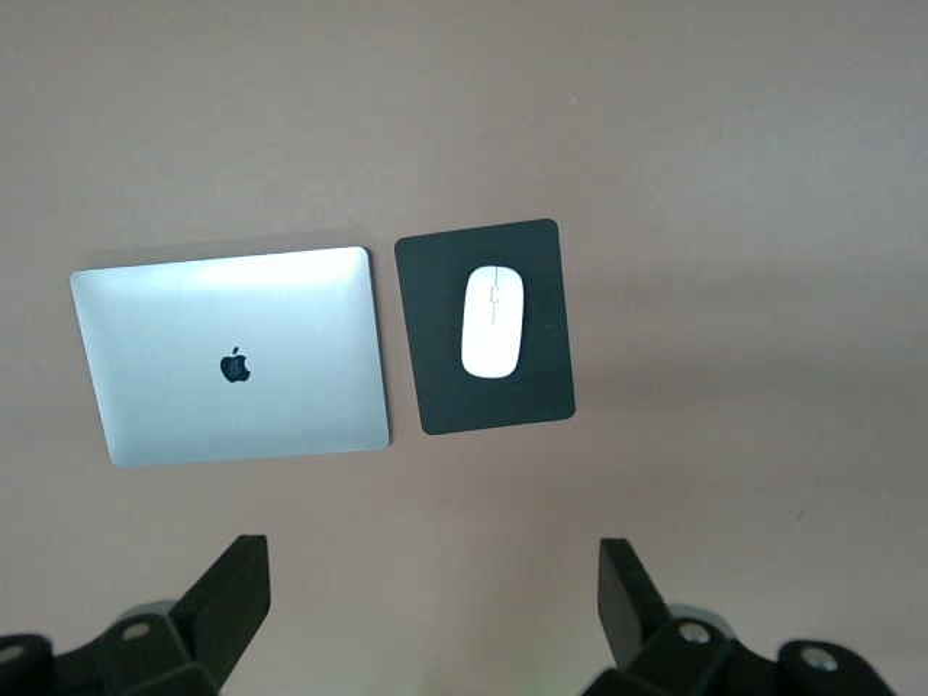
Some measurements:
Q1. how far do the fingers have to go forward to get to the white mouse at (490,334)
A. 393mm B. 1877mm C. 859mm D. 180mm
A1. A

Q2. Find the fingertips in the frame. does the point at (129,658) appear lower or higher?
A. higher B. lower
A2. B

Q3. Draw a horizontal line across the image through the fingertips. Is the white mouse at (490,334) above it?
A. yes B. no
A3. A

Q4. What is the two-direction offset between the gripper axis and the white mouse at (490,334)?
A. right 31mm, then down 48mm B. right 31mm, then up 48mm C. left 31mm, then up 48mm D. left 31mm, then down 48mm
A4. B

